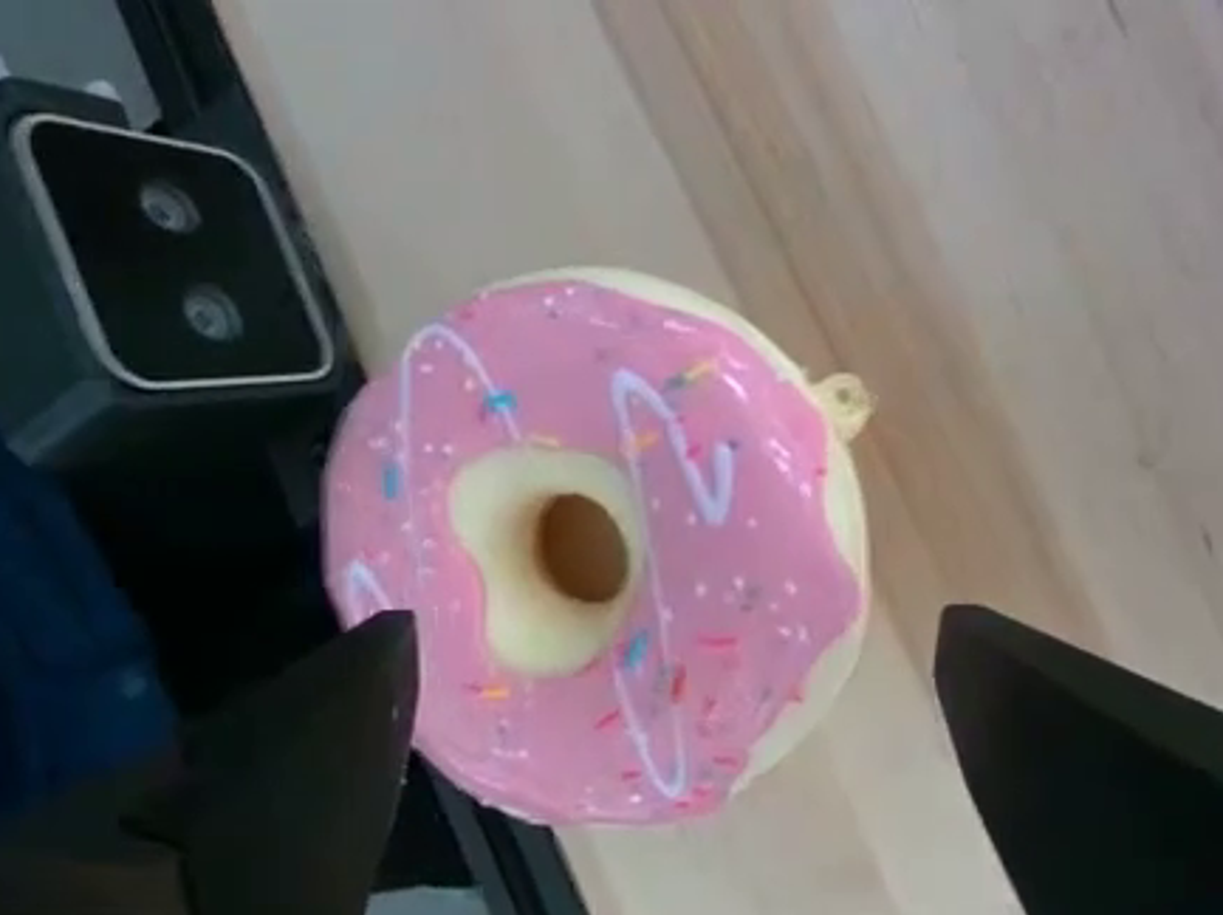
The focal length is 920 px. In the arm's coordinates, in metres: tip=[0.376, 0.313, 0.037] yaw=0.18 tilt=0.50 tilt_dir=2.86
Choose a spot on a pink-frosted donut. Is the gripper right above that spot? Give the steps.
Pink-frosted donut: pixel (597, 537)
Spot straight below the gripper: (726, 641)
Gap right in the image: about -0.025 m
Gap up in the image: about 0.010 m
Image right, in the arm's axes = (cos(yaw), sin(yaw)) = (cos(0.18), sin(0.18)) = (0.984, 0.179)
Image up, in the arm's axes = (-sin(yaw), cos(yaw)) = (-0.179, 0.984)
Move = gap right * image right + gap up * image up = -0.025 * (0.984, 0.179) + 0.010 * (-0.179, 0.984) = (-0.026, 0.005) m
Target = tip + move = (0.376, 0.313) + (-0.026, 0.005) = (0.350, 0.318) m
Length of the move = sqrt((-0.026)^2 + 0.005^2) = 0.026 m
Lined up (within 0.02 m)? 0.026 >= 0.02, so no
